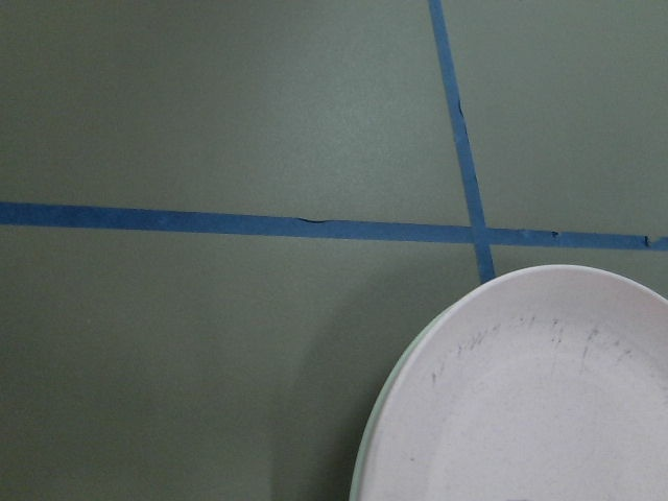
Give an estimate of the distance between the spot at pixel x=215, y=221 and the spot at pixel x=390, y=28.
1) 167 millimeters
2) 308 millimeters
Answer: 1
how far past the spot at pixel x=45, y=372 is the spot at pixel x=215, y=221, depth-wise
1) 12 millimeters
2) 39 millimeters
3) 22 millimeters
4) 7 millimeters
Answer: 2
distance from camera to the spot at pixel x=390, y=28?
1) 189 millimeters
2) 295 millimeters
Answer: 2
